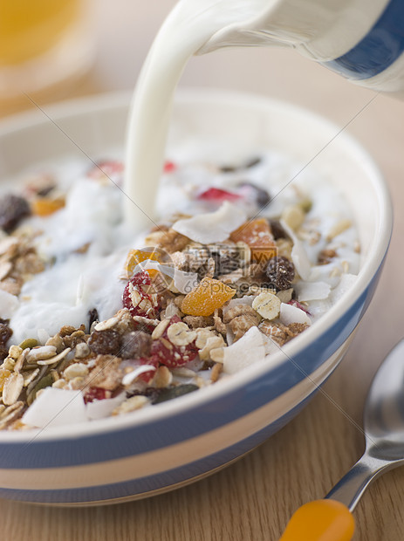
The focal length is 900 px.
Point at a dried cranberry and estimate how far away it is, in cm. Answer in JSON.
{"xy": [172, 350], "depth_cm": 29.7}
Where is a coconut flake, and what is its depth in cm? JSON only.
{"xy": [212, 224], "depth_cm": 34.8}
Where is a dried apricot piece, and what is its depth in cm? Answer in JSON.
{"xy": [207, 297], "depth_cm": 31.4}
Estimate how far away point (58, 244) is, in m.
0.372
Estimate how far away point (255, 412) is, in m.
0.277
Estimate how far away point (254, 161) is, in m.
0.423
